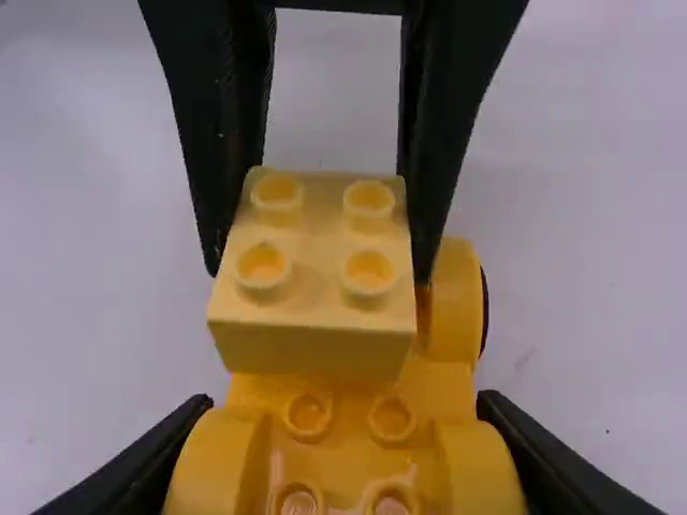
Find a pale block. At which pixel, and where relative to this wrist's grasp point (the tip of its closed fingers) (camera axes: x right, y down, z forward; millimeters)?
(318, 241), offset (-5, -38, -20)

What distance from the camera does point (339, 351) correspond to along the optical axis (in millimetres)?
72

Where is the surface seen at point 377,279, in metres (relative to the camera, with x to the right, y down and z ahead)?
(0.006, 0.003, 0.072)

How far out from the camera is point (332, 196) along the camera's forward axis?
8.0 centimetres

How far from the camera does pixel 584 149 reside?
0.173 meters

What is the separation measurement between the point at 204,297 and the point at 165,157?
3.02 inches

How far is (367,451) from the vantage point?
81mm

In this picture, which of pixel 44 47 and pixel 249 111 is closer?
pixel 249 111

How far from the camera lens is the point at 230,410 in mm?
81

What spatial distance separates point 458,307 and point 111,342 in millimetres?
95

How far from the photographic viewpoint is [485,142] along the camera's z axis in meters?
0.177

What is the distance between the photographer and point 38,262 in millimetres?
137

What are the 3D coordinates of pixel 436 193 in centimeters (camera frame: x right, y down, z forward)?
(1.6, -1.2, 7.4)

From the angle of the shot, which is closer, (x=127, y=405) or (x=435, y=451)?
(x=435, y=451)

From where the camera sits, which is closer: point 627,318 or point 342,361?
point 342,361

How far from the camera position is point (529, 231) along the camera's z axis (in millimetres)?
144

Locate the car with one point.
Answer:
(350,403)

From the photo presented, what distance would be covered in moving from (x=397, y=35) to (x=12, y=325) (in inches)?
9.10

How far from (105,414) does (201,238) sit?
0.060 metres
